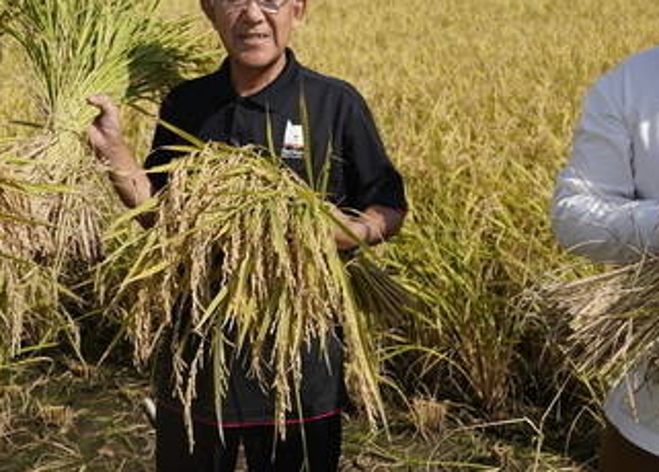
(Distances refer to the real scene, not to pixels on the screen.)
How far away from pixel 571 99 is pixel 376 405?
4.53 meters

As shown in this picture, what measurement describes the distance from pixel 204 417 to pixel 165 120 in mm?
684

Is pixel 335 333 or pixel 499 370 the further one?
pixel 499 370

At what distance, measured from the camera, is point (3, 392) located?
3.73m

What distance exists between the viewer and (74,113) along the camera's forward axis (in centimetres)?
237

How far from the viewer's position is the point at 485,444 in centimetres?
349

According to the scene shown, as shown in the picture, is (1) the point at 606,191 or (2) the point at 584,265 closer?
(1) the point at 606,191

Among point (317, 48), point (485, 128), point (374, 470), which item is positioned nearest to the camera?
point (374, 470)

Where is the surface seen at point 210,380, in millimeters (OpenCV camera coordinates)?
(-252, 304, 2150)

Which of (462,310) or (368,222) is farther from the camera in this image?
(462,310)

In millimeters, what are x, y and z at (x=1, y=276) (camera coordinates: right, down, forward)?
(-797, 95, 2447)

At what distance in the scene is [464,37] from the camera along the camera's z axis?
10594 millimetres

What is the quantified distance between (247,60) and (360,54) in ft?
22.1

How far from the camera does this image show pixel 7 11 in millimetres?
2536

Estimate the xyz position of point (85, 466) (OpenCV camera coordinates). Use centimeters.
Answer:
(-82, 77, 341)

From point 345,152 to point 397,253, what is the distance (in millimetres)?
1606

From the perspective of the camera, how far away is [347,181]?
224 centimetres

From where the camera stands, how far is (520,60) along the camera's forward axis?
27.8ft

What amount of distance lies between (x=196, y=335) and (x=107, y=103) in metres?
0.60

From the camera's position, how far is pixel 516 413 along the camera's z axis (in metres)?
3.64

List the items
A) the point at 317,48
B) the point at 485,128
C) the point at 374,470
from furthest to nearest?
1. the point at 317,48
2. the point at 485,128
3. the point at 374,470

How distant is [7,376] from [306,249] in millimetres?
2240

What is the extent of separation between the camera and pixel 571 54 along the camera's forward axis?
8.88 m
